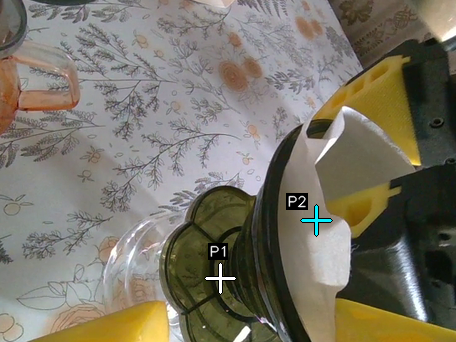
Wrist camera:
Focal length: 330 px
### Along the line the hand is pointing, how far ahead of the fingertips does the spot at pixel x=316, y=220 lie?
0.7 cm

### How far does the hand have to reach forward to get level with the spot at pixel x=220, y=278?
5.8 cm

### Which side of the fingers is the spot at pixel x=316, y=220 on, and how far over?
right by 1.9 cm

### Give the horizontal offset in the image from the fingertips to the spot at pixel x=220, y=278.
left by 1.2 cm

